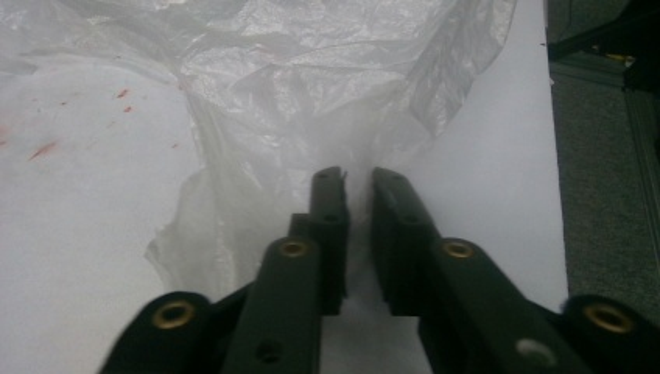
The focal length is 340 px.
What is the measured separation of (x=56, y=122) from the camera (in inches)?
5.25

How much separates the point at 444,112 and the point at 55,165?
14.2cm

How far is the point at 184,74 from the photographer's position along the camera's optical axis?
0.445 feet

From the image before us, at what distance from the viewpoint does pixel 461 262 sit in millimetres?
65

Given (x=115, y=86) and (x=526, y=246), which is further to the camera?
(x=115, y=86)

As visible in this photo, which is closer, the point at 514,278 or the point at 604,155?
the point at 514,278

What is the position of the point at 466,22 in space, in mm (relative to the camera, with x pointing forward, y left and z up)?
(135, -55, 66)

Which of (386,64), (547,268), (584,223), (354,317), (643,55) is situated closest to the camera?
(354,317)

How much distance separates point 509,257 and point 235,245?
8.5cm

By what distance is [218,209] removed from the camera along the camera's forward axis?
0.096 m

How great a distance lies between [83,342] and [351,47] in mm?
135

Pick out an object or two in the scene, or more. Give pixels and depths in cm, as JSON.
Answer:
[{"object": "thin plastic bag", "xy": [312, 94], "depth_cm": 12.4}]

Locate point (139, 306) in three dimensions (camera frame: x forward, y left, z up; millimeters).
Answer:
(100, 56, -35)

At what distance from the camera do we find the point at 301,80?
0.127 meters

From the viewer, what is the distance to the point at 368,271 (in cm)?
8.9

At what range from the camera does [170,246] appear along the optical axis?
0.091 m

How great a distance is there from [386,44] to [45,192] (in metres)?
0.139

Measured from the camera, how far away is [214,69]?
136 mm
